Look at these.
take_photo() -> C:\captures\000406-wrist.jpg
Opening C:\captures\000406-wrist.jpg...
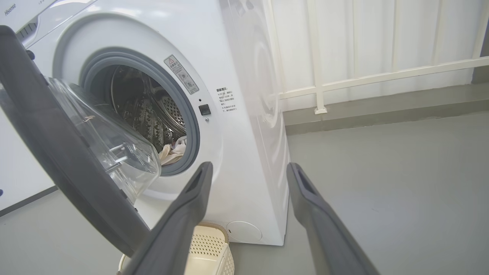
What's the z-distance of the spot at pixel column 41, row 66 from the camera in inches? 16.9 inches
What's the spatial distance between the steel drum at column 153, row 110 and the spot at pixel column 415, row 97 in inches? 57.2 inches
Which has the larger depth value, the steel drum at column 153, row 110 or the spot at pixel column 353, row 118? the spot at pixel column 353, row 118
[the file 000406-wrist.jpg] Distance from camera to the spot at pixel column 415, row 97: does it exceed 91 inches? no
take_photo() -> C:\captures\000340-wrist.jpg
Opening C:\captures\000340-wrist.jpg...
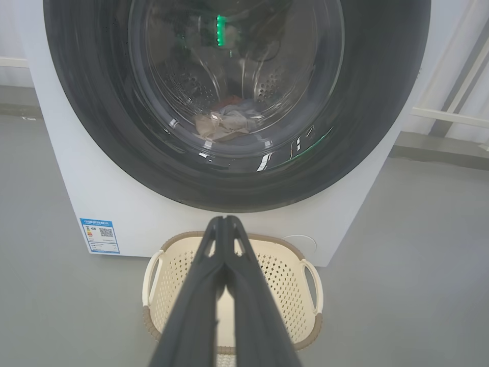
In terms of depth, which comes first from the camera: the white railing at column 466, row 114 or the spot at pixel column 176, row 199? the spot at pixel column 176, row 199
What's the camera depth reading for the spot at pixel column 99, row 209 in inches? 19.6 inches
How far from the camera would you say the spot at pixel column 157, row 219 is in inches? 20.4 inches
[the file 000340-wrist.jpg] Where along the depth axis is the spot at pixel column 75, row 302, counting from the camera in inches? 19.3 inches
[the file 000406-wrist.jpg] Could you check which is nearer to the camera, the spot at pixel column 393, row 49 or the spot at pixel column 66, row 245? the spot at pixel column 66, row 245
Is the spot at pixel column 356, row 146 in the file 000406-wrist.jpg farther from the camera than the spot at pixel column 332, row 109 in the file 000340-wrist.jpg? yes
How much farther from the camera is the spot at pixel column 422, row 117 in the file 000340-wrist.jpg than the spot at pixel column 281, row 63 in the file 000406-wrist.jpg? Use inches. 8.8 inches
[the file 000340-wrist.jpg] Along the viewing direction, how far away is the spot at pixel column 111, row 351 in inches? 16.8 inches
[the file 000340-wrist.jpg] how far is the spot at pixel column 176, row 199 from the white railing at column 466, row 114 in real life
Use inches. 63.6 inches
